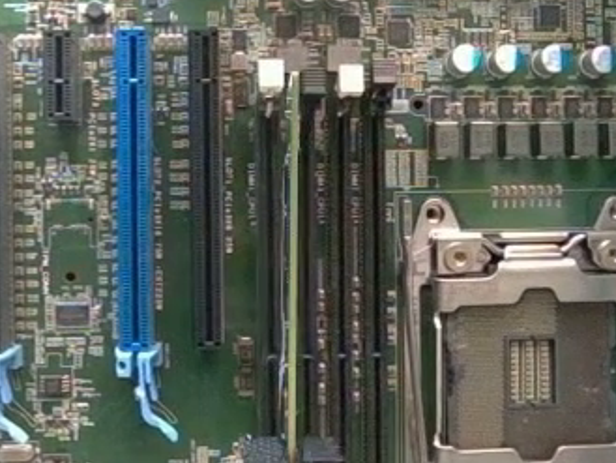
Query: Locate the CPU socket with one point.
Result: (534, 357)
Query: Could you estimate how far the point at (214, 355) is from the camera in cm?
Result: 21.8 cm
